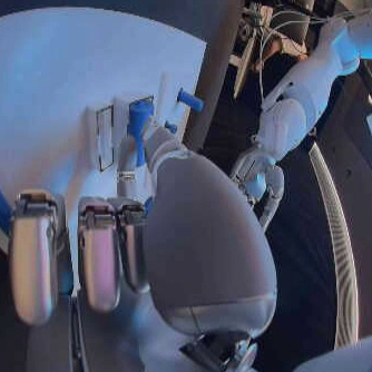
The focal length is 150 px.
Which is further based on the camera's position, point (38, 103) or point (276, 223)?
point (276, 223)

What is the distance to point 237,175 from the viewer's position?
365 millimetres

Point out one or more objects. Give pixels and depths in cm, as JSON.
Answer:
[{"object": "board", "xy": [35, 105], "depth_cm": 5.8}]

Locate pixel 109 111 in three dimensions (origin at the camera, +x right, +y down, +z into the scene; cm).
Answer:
(-6.7, -5.4, 11.6)

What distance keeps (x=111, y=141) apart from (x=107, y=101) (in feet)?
0.108

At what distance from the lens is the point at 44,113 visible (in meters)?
0.068

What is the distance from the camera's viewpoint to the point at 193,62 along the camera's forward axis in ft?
0.814

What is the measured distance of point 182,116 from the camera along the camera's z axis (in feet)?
1.020

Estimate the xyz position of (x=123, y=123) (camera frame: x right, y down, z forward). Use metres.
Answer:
(-0.061, -0.050, 0.136)

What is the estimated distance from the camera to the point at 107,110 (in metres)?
0.113

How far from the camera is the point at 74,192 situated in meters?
0.126

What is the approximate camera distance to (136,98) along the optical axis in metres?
0.135

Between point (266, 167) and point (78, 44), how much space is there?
0.370 m

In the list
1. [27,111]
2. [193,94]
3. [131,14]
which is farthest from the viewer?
[193,94]

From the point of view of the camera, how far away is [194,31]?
20.6 cm

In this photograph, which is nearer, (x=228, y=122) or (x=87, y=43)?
(x=87, y=43)

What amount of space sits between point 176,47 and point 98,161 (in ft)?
0.553

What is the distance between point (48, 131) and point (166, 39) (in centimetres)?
16.3
